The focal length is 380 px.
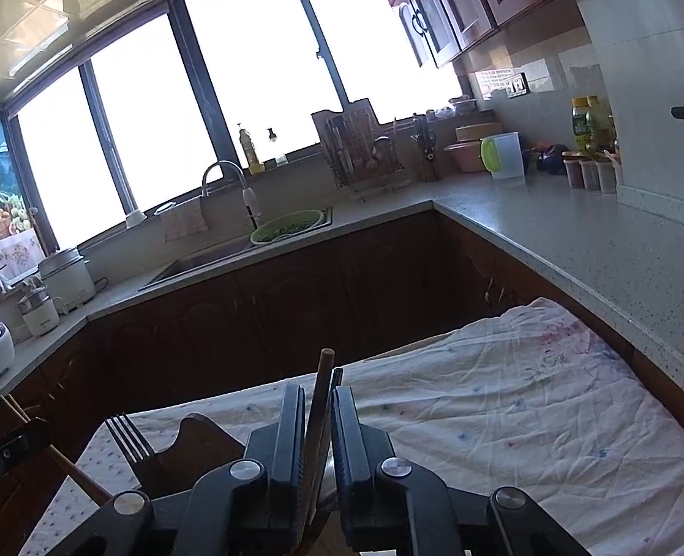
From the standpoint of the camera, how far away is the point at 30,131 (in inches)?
64.55

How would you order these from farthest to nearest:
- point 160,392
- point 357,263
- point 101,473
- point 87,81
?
point 87,81, point 160,392, point 357,263, point 101,473

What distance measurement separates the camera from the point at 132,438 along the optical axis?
0.216 metres

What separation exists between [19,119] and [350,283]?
2364mm

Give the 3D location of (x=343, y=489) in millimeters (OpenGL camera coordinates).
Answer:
(1, -46, -73)

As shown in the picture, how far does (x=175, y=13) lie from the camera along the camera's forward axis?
1519mm

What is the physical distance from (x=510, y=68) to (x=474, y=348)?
1349mm

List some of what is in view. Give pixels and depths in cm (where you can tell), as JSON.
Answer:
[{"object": "metal-and-wood utensil handle", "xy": [319, 398]}, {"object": "fork", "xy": [128, 438], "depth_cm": 23.2}]

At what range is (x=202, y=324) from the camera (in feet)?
4.249

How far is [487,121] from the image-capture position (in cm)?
159.9

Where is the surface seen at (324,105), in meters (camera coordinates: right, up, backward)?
(-0.071, 0.859, -1.742)

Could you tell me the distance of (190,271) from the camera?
131.9 cm

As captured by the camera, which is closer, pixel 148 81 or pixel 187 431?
pixel 187 431

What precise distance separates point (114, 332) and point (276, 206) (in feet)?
2.948

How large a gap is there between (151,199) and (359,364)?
1.810 metres

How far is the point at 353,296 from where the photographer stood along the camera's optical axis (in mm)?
1276

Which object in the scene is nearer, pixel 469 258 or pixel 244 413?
pixel 244 413

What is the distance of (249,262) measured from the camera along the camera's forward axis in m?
1.231
